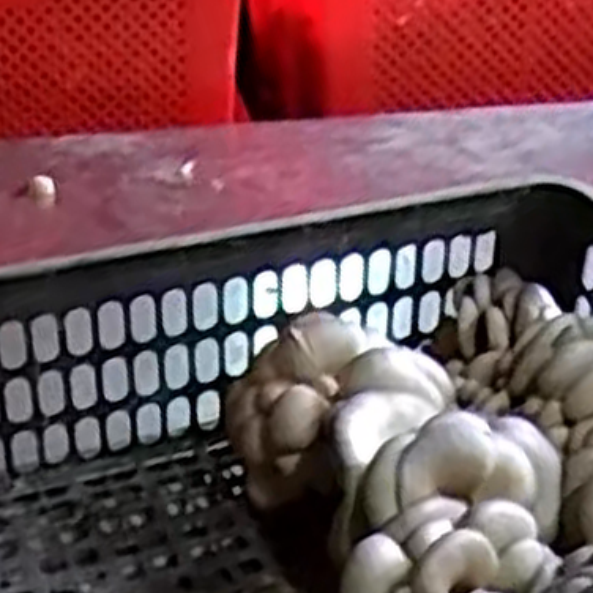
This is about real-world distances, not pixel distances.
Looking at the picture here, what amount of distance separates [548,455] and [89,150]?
2.286 ft

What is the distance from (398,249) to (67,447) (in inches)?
10.38

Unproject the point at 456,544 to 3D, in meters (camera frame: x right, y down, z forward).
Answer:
(0.083, 0.129, 0.637)

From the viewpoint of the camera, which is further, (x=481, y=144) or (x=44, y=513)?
(x=481, y=144)

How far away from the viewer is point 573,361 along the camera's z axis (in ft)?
2.523

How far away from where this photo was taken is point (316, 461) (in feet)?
2.519

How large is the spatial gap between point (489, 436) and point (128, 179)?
0.608 m

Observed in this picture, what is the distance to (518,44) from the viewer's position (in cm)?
146.3

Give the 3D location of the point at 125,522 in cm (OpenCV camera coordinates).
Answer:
(-11.2, 14.8, 79.4)

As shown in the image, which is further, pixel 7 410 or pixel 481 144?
pixel 481 144

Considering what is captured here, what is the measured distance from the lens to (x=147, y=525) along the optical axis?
0.791m

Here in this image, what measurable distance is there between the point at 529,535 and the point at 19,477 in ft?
1.143

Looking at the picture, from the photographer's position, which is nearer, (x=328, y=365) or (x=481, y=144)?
(x=328, y=365)

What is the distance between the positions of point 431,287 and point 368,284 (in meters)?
0.053

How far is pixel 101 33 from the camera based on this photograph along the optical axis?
1367 mm

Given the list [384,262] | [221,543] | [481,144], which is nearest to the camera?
[221,543]

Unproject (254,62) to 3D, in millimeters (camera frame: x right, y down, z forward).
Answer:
(-54, -300, 1600)

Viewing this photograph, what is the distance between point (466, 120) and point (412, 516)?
0.751 metres

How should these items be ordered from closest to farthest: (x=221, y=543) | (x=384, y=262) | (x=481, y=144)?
1. (x=221, y=543)
2. (x=384, y=262)
3. (x=481, y=144)

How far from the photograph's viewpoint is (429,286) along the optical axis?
0.883m

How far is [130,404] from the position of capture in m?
0.828

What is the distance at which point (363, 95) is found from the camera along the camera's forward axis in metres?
1.498

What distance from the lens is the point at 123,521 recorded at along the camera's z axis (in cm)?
79.5
